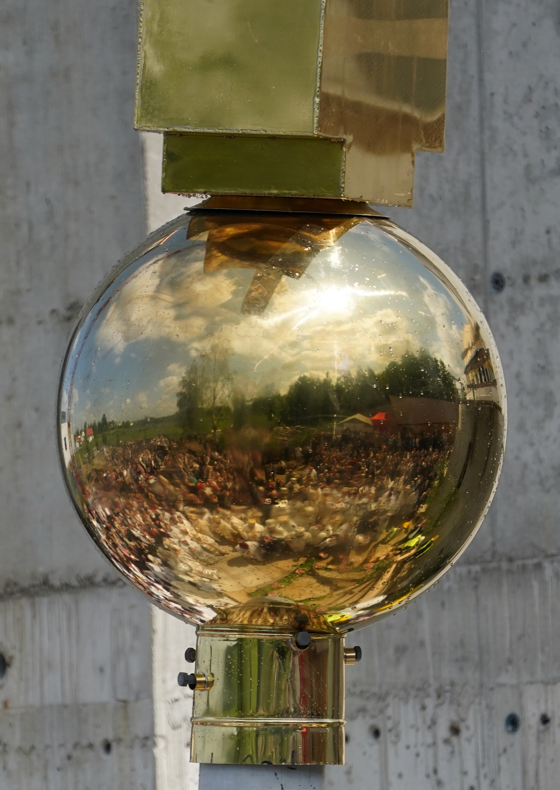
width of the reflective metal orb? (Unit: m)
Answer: 0.43 m
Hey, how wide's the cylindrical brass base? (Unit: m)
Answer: 0.15 m
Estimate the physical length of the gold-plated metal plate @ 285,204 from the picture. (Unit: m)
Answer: 0.20 m
